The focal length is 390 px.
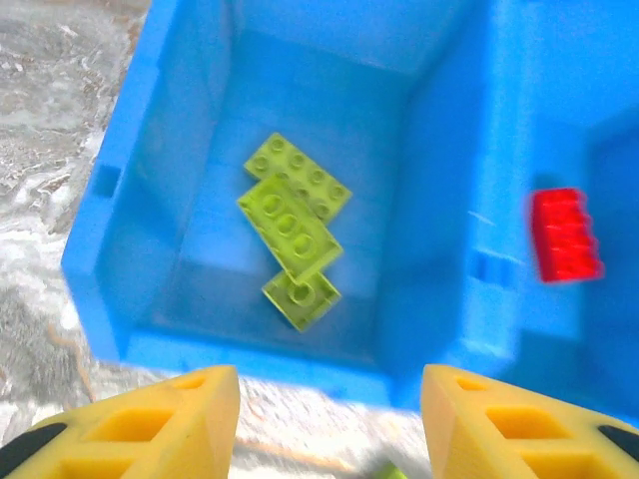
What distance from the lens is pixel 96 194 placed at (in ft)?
0.43

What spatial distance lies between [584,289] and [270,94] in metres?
0.26

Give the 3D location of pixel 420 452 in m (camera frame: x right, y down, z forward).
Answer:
(0.061, 0.133, 0.244)

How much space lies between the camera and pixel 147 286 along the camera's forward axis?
18.8cm

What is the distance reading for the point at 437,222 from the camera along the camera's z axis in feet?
0.62

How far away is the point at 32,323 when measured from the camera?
0.718 ft

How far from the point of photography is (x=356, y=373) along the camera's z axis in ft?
0.62

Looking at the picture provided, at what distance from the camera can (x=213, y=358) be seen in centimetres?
18.1

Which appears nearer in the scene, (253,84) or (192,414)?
(192,414)

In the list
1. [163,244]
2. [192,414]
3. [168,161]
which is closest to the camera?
[192,414]

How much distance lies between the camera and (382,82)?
0.28 meters

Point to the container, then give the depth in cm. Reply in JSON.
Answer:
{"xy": [150, 190], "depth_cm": 16.2}

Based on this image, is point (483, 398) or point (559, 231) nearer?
point (483, 398)

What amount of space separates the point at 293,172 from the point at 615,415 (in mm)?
236

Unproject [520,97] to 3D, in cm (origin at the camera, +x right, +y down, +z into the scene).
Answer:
(8.6, -6.3, 17.0)

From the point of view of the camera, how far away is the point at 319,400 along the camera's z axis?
239 millimetres

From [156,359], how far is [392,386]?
112 millimetres

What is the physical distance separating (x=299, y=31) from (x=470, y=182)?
0.17 m
